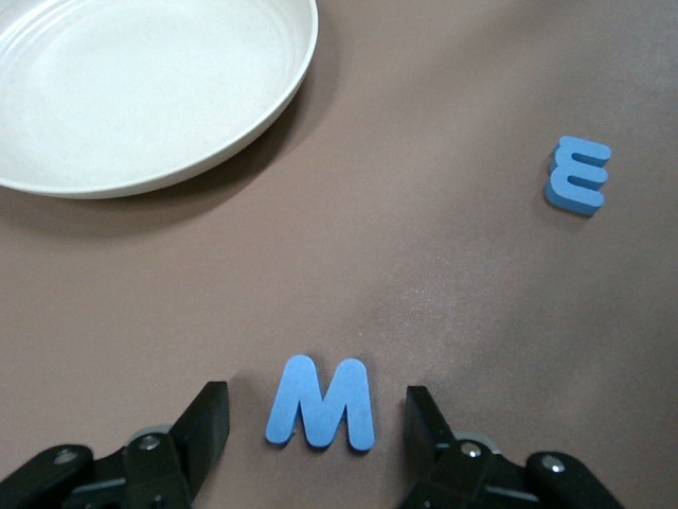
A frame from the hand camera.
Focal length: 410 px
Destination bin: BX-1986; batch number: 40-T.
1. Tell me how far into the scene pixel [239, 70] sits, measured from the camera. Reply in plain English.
That's 22.9 cm.
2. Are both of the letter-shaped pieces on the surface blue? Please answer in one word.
Yes
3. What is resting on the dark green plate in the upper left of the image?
The plate is off-white rather than dark green, and nothing is visible on it.
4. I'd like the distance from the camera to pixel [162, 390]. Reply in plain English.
The depth is 15.9 cm.
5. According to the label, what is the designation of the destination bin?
The destination bin is BX-1986.
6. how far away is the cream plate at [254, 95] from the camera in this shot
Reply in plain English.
Looks like 21.9 cm.
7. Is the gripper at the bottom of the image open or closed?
The gripper is open.
